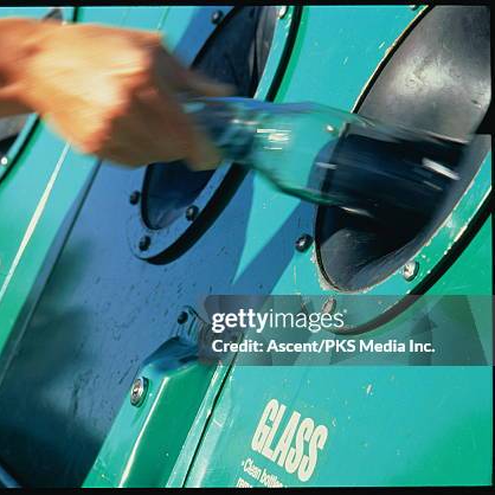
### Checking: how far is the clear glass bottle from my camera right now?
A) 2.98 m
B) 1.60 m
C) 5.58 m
B

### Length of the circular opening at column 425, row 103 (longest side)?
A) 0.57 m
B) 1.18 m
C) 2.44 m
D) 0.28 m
D

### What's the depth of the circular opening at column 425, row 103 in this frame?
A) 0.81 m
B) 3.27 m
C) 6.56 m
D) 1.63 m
D

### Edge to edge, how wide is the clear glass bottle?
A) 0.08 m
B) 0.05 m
A

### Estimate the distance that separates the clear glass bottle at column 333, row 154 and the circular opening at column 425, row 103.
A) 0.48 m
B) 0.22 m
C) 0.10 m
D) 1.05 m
C

